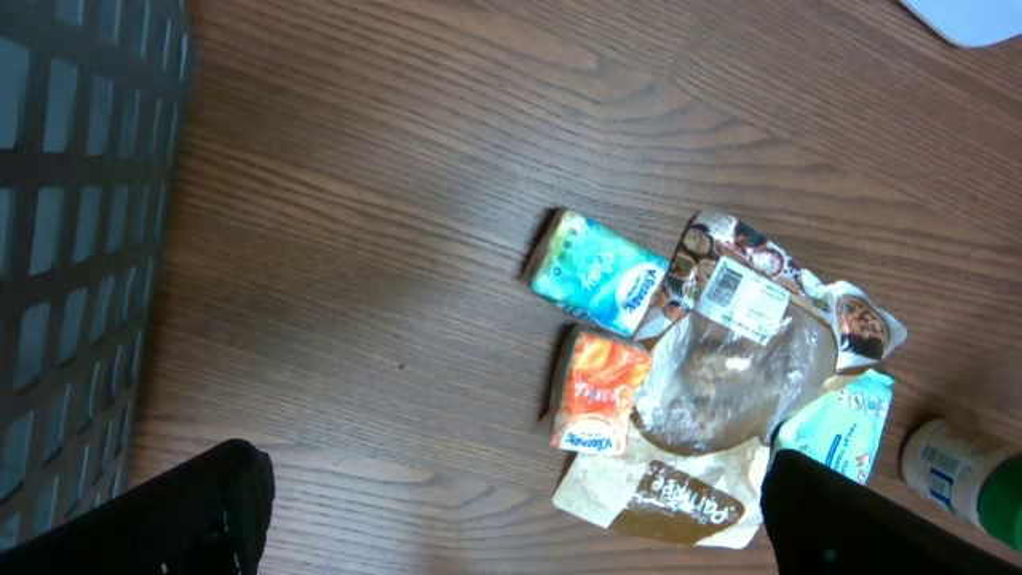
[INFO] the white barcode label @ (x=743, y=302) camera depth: 32.5 cm
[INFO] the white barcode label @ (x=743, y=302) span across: 5.0 cm
